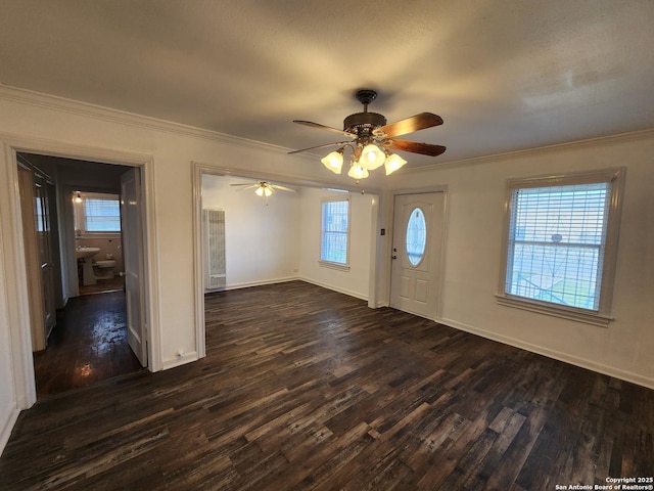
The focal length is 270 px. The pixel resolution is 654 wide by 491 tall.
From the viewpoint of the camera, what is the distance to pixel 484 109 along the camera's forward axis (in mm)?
2240

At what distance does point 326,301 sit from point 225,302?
1.89 m

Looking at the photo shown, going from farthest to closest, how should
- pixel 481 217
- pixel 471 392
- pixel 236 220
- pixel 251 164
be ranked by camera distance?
1. pixel 236 220
2. pixel 481 217
3. pixel 251 164
4. pixel 471 392

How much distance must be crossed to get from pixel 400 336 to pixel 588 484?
2196 mm

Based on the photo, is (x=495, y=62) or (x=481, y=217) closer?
(x=495, y=62)

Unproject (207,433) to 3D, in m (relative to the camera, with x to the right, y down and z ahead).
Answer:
(-0.86, 1.36, 1.99)

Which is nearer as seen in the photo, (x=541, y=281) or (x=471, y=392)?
(x=471, y=392)

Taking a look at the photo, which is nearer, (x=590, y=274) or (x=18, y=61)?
(x=18, y=61)

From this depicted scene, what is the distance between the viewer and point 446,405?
2.37 meters

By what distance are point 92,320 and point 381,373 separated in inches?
168

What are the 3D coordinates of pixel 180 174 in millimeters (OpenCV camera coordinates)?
(-1501, -727, 2809)

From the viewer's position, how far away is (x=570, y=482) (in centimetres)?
169

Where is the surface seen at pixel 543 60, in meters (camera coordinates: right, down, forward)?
(1.23, -1.05, 1.57)

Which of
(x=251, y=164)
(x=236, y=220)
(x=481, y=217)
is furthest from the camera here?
(x=236, y=220)

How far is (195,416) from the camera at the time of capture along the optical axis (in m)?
2.15

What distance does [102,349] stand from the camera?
3236 millimetres

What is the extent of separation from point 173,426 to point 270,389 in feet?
2.58

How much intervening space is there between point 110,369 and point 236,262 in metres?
3.44

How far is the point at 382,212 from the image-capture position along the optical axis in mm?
4867

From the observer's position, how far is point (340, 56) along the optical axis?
1.58 metres

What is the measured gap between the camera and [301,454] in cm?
183

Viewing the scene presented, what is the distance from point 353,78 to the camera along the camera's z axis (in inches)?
71.1

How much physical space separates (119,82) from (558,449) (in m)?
4.01
